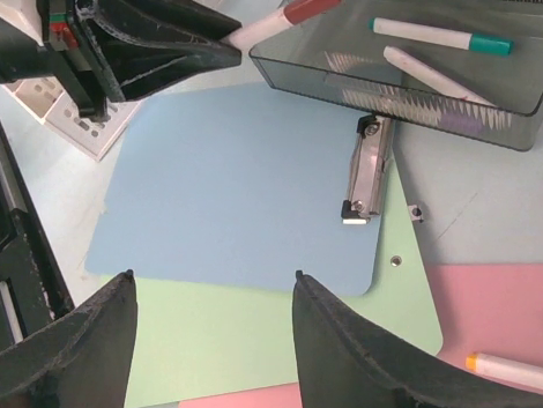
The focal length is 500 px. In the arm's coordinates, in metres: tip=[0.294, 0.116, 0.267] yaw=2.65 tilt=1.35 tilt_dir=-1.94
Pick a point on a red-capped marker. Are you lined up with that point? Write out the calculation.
Red-capped marker: at (321, 0)
Going straight down, the gripper lands at: (383, 381)
Offset right in the image ≈ 0.027 m (as if seen from straight overhead; perspective puts the point's pixel left of the landing spot)
Offset up in the image ≈ 0.177 m
Image right, in the arm's axes = (cos(yaw), sin(yaw)) = (cos(2.65), sin(2.65)) = (-0.882, 0.472)
Image up, in the arm's axes = (-sin(yaw), cos(yaw)) = (-0.472, -0.882)
Move = offset right × image right + offset up × image up = 0.027 × (-0.882, 0.472) + 0.177 × (-0.472, -0.882) = (-0.107, -0.143) m
New position = tip + move = (0.294, 0.116) + (-0.107, -0.143) = (0.187, -0.027) m
Length of the move = √((-0.107)² + (-0.143)²) = 0.179 m
Lined up (within 0.02 m)? 0.179 ≥ 0.02, so no
